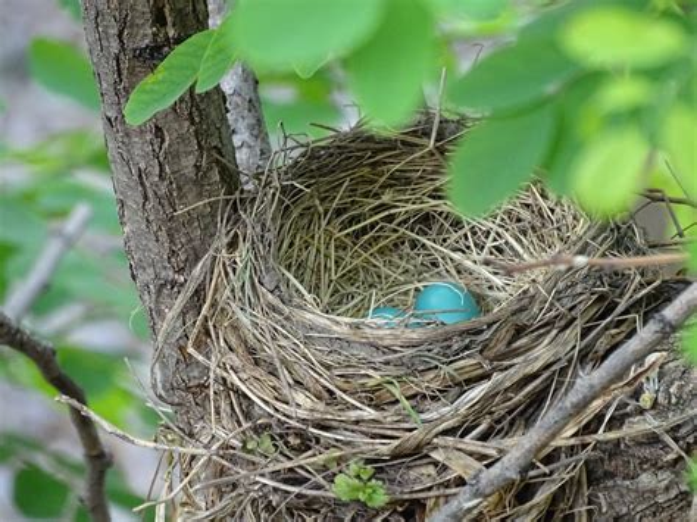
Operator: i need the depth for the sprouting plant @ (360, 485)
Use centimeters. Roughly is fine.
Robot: 71 centimeters
